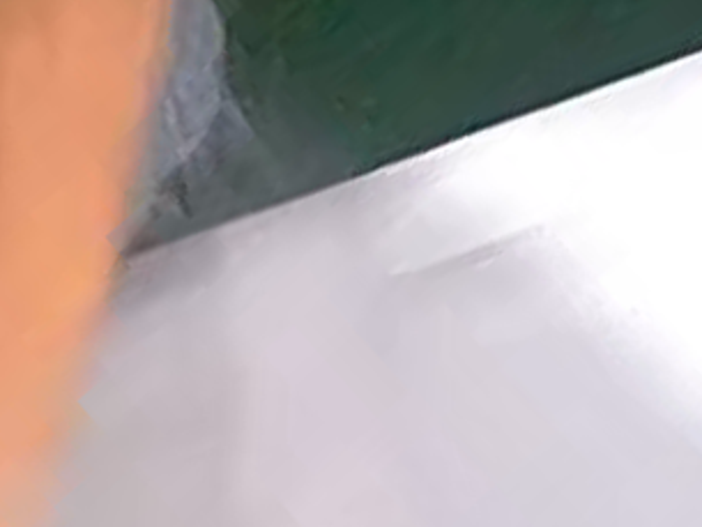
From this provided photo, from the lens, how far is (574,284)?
55.9cm

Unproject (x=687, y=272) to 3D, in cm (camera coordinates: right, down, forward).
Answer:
(11.6, 0.3, 56.6)

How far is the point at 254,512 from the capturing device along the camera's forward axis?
0.525m

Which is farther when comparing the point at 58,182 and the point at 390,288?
the point at 390,288

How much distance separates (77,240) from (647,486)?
288 mm

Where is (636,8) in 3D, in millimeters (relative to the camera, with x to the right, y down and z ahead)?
(242, -217, 1388)

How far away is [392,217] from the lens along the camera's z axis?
1.821ft

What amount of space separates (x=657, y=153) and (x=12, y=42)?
1.130 feet

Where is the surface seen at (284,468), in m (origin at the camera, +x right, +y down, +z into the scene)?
(-0.022, 0.067, 0.529)

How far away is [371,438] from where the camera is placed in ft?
1.748

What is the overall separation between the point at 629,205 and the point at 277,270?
126mm

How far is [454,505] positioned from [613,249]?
10.8cm

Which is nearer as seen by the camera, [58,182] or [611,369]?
[58,182]

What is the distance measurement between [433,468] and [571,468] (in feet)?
0.150

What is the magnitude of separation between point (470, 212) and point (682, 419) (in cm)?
9.9

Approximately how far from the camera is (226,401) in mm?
534

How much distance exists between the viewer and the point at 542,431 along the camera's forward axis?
0.538 meters

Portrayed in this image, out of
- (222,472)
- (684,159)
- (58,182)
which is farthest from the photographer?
(684,159)

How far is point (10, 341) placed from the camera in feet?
0.967

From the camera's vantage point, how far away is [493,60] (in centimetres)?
141.9

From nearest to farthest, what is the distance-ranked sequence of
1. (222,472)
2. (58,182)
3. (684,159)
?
1. (58,182)
2. (222,472)
3. (684,159)

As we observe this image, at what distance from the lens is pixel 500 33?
141.6 centimetres
